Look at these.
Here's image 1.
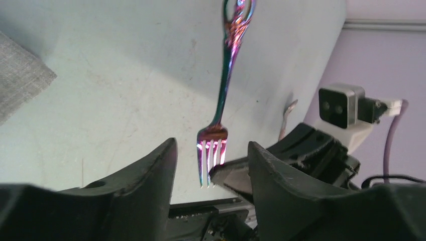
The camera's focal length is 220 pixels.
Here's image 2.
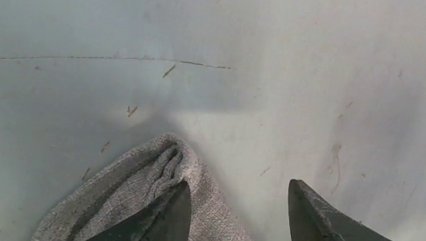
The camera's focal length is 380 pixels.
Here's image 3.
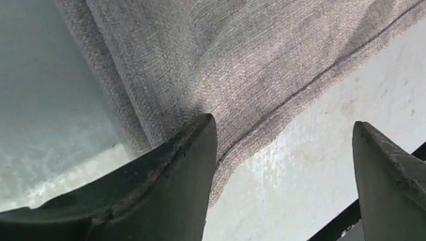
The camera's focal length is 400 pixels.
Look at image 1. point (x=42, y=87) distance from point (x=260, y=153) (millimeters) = 173
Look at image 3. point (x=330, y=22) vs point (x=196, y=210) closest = point (x=196, y=210)
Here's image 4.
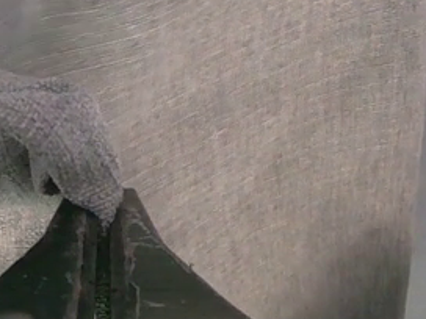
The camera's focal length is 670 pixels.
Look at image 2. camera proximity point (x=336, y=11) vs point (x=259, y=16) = point (x=259, y=16)
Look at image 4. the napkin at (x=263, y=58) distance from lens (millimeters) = 218
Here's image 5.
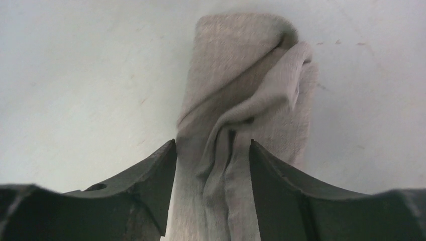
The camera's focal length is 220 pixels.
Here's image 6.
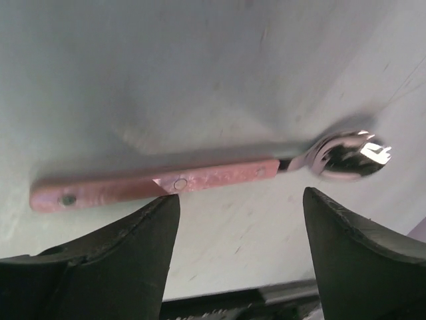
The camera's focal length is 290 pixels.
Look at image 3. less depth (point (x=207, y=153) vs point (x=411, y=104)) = point (x=207, y=153)
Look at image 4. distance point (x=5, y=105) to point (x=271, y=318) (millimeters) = 180
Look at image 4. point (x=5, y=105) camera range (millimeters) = 125
